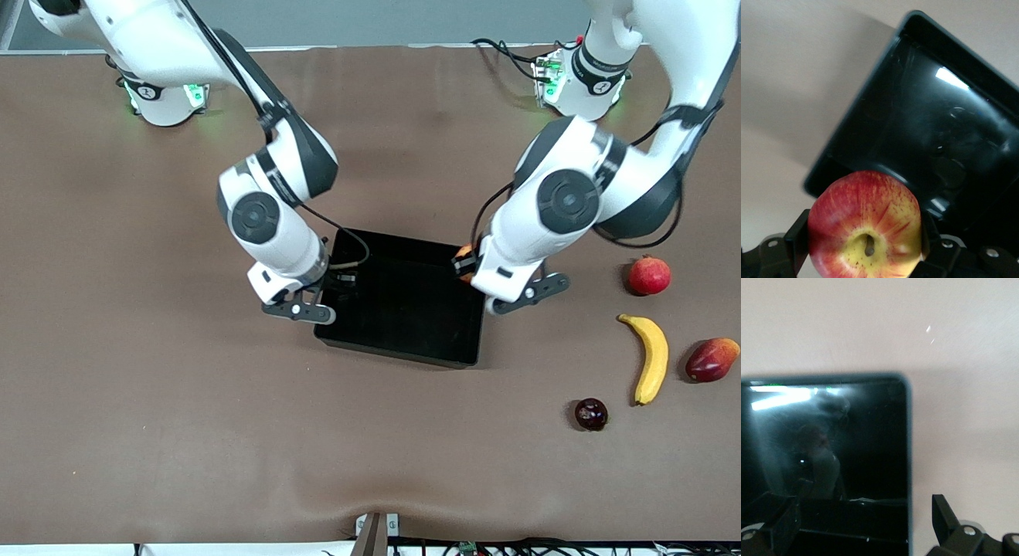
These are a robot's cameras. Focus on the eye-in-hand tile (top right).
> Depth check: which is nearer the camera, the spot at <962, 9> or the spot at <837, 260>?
The spot at <837, 260>
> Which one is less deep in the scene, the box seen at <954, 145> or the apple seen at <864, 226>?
The apple
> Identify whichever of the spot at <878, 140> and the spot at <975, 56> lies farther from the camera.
The spot at <878, 140>
